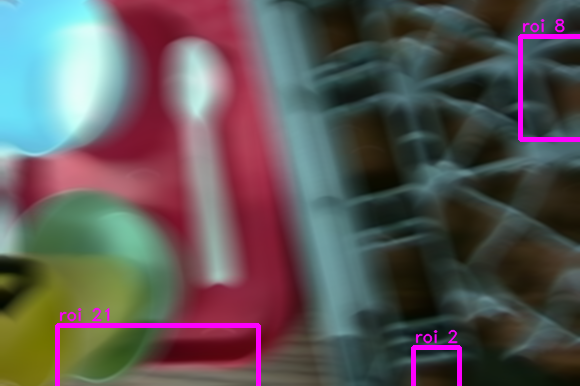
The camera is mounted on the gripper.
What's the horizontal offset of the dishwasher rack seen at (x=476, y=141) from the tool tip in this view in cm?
13.0 cm right
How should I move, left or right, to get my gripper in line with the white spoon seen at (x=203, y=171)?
left
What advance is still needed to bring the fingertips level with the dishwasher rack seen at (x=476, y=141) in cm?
around 17.5 cm
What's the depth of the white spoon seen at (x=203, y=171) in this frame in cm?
around 31.5 cm
